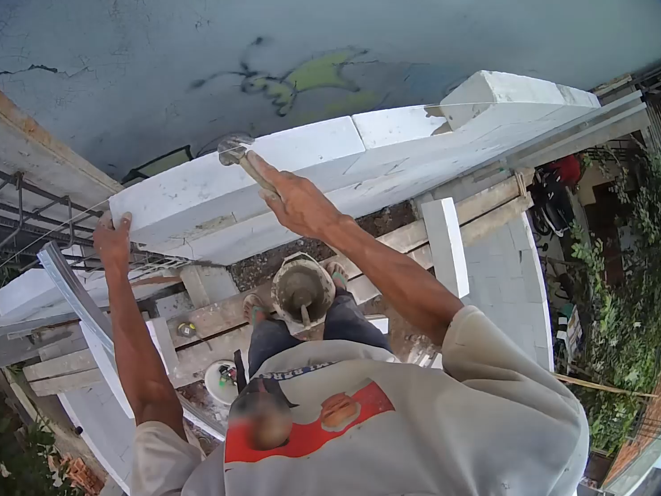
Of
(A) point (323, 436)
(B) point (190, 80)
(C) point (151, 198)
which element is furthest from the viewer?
(B) point (190, 80)

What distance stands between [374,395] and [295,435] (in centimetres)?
9.9

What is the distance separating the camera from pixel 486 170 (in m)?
2.278

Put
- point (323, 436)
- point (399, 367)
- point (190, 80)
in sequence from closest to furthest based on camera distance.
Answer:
1. point (323, 436)
2. point (399, 367)
3. point (190, 80)

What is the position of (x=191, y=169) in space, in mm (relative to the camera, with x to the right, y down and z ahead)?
(-289, -164, 507)

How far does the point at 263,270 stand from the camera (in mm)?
2941

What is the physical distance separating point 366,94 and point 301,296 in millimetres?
1557

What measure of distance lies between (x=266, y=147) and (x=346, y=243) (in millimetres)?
298

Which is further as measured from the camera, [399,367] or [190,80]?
[190,80]

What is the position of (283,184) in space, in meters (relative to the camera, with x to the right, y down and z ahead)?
(-0.070, -0.095, 0.400)

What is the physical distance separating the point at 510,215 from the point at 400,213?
180.5cm

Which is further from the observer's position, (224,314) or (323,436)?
(224,314)

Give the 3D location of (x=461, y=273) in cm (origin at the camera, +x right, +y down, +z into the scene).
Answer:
(77.9, 15.5, 149.5)

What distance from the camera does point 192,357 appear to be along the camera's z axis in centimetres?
124.2

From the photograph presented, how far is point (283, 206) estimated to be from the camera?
0.417 meters

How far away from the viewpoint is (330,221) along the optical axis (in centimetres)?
41.0

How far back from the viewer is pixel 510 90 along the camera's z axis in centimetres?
54.4

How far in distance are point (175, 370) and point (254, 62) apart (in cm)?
164.1

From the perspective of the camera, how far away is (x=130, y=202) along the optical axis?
18.39 inches

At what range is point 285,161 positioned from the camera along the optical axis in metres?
0.564

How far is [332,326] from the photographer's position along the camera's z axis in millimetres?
789

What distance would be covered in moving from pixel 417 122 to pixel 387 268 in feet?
1.619
